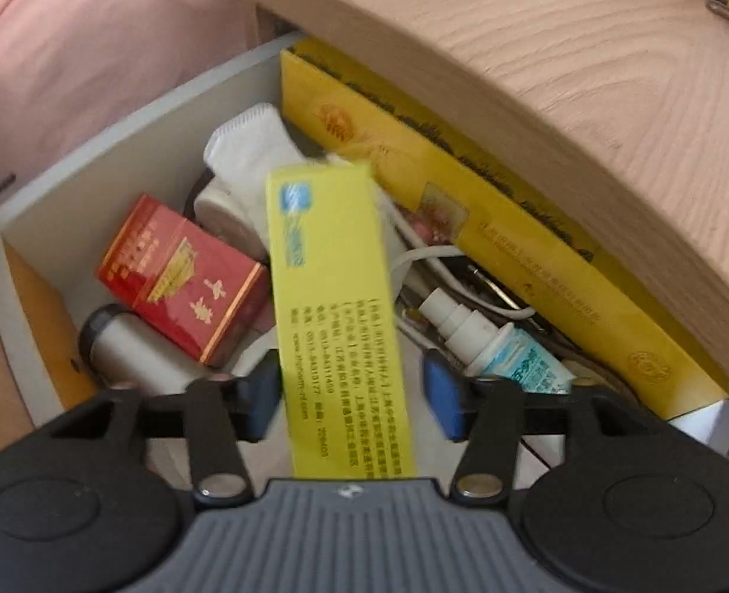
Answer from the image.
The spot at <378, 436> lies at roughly 14.0 cm from the camera.
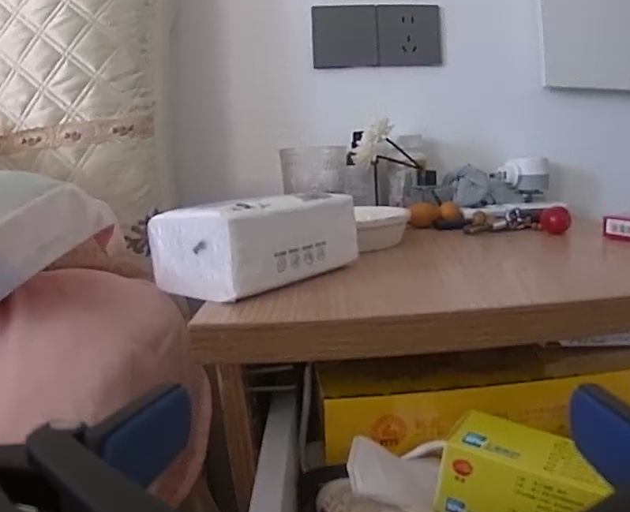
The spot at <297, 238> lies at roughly 40.8 cm from the camera.
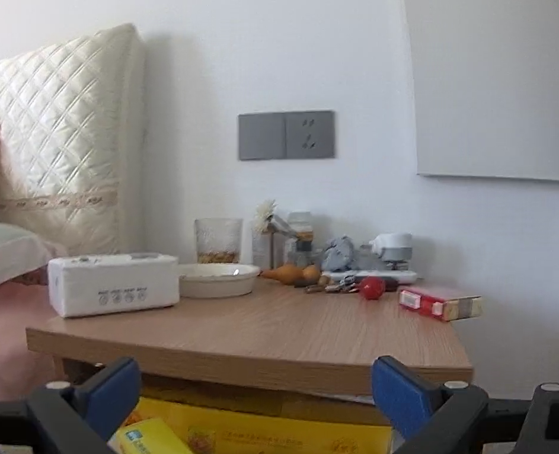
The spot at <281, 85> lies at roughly 77.2 cm from the camera.
